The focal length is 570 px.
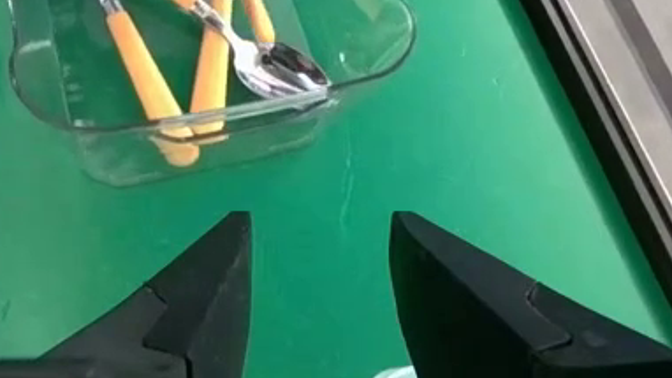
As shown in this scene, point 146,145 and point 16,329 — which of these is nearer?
point 16,329

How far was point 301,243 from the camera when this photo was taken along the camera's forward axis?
31.9 cm

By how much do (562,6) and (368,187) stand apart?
0.656 ft

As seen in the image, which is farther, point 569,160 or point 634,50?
point 634,50

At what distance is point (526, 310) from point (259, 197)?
10.06 inches

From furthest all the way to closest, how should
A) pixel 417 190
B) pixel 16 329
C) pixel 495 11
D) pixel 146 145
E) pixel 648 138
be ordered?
1. pixel 648 138
2. pixel 495 11
3. pixel 417 190
4. pixel 146 145
5. pixel 16 329

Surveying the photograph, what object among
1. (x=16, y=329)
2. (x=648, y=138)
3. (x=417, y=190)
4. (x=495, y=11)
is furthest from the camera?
(x=648, y=138)

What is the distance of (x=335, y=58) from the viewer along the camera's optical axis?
1.180 ft

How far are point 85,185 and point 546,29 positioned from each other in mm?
320

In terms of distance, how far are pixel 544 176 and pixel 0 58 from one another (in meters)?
0.335

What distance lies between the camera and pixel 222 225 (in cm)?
9.7

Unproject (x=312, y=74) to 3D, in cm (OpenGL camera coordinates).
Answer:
(-1.4, 6.6, -32.6)

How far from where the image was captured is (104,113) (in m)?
0.308

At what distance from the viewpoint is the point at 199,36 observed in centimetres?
33.5

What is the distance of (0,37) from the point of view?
0.995 feet

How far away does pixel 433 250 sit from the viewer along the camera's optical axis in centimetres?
9.0

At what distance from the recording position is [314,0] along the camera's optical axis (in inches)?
14.53

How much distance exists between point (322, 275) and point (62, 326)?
0.442ft

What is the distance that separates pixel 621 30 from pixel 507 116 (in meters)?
1.468

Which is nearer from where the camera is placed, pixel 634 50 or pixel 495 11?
pixel 495 11

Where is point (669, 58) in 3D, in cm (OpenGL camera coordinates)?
(91.6, 36.3, -164.6)

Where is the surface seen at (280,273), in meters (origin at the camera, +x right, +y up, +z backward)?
(-0.030, -0.045, -0.311)

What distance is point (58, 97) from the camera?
303 millimetres
